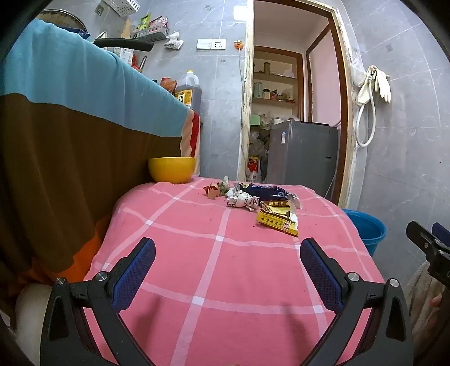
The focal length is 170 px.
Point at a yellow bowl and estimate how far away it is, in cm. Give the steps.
Pixel: (177, 171)
Opposite edges: (148, 170), (194, 170)
Size in the image = 194 − 148 = 46 px
Physical size ≈ 12.3 cm
Distance from the camera = focal length × physical size / size in the image = 170 × 12.3 / 46 = 45.5 cm
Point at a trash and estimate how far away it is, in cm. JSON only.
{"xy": [278, 215], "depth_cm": 24.0}
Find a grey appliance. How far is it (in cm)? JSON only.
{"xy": [302, 149], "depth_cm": 125.1}
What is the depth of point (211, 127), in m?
0.888
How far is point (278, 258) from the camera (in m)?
0.187
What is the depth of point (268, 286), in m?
0.145
